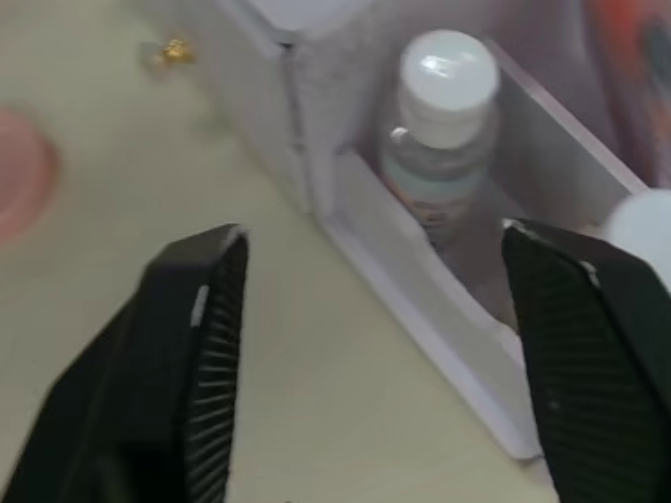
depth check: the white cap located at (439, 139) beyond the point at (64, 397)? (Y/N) Y
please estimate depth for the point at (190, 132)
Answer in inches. about 11.5 inches
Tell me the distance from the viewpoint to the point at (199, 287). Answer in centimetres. about 7.4 centimetres
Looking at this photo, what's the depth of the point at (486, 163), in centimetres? about 20.2 centimetres
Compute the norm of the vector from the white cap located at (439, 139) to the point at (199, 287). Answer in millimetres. about 121 millimetres
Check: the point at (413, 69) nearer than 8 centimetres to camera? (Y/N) N
